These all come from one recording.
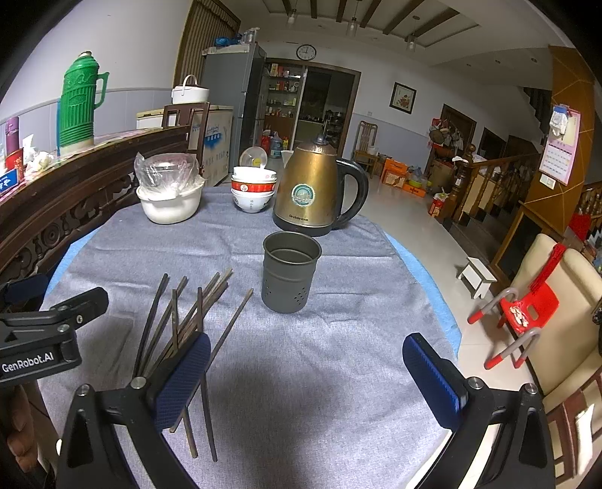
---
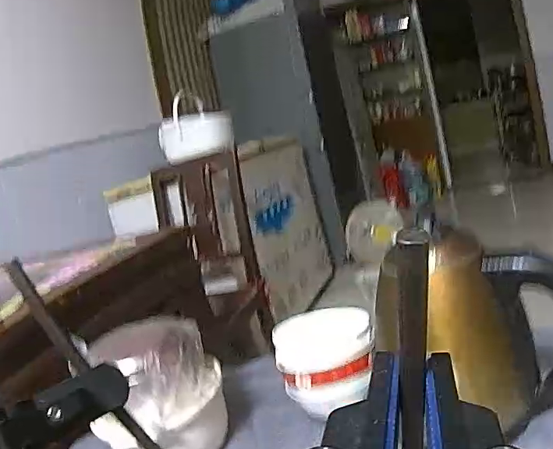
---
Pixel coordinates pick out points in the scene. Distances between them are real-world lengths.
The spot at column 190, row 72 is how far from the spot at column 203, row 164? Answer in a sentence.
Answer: From the spot at column 203, row 164 to the spot at column 190, row 72 it is 145 centimetres.
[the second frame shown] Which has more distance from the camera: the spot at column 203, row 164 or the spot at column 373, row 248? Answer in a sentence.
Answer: Comparing the spot at column 203, row 164 and the spot at column 373, row 248, the more distant object is the spot at column 373, row 248.
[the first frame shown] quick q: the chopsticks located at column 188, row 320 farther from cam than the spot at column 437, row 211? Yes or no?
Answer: no
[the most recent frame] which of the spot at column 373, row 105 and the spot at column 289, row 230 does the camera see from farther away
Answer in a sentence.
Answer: When the spot at column 373, row 105 and the spot at column 289, row 230 are compared by camera distance, the farther is the spot at column 373, row 105.
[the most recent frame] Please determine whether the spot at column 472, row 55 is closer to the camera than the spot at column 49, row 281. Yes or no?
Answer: no
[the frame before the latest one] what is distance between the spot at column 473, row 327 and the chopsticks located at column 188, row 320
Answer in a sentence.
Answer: The distance separating the spot at column 473, row 327 and the chopsticks located at column 188, row 320 is roughly 168 centimetres.
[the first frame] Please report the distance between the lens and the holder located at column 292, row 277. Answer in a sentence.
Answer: From the lens, the holder located at column 292, row 277 is about 30 centimetres away.
